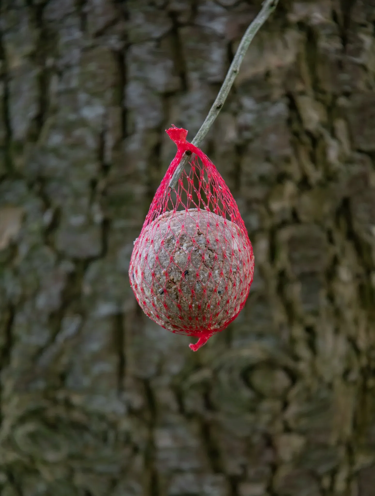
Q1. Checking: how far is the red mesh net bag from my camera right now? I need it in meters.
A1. 0.364 meters

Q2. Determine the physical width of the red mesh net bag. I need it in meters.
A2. 0.063 meters

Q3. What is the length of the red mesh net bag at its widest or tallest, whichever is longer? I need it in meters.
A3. 0.115 meters

